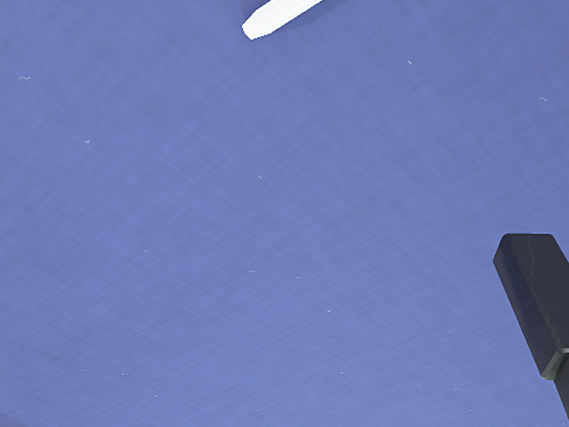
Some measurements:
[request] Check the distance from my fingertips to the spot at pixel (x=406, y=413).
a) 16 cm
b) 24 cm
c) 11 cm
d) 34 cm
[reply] d
